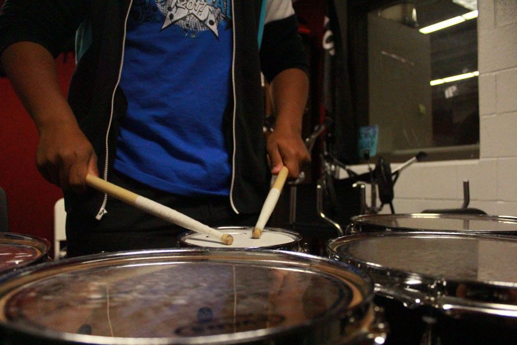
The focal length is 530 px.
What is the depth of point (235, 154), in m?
1.085
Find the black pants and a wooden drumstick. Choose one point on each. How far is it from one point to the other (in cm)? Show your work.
Black pants: pixel (142, 223), depth ≈ 98.2 cm
Wooden drumstick: pixel (156, 208), depth ≈ 82.5 cm
Gap in the image plane ≈ 6.9 cm
Depth gap = 98.2 - 82.5 = 15.7 cm
Straight-line distance = √(gap in the image plane² + depth gap²) = √(6.9² + 15.7²) = 17.1 cm
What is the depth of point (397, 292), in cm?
58.3
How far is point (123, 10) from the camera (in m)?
1.022
